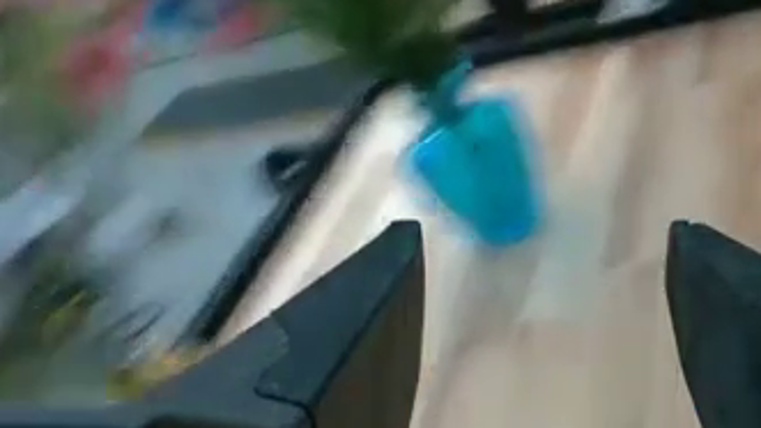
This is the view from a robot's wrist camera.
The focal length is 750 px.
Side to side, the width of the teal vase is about 81 mm.
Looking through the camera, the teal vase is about 506 mm away.
